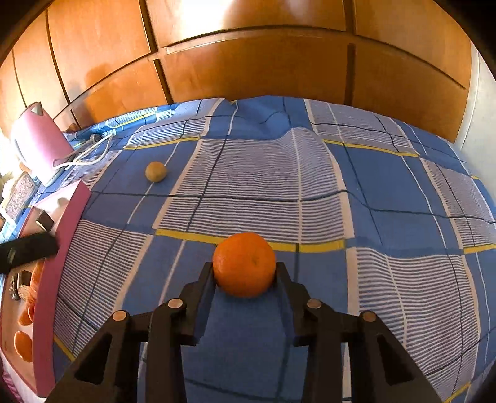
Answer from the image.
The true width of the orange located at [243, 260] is 3.6 cm.
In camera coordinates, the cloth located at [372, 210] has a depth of 14.9 cm.
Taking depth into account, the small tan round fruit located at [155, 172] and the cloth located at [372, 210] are 23.7 cm apart.
